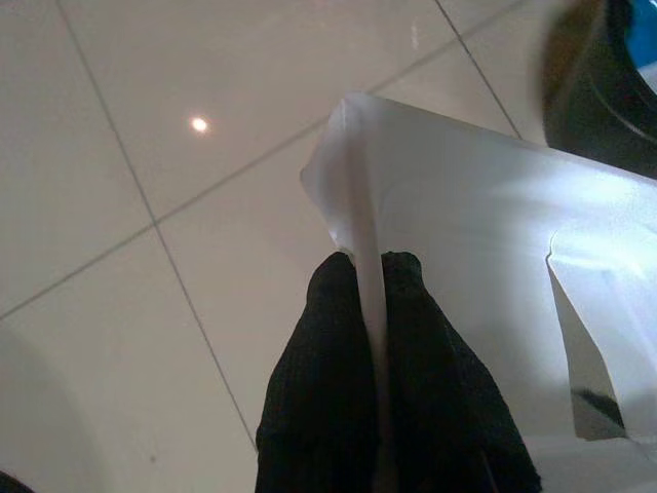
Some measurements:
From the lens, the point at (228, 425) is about 28 inches away.
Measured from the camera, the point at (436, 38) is 25 inches away.
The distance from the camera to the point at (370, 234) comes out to 3 inches.
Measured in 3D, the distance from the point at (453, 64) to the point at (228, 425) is 27 inches.
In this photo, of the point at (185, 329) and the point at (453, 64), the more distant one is the point at (185, 329).
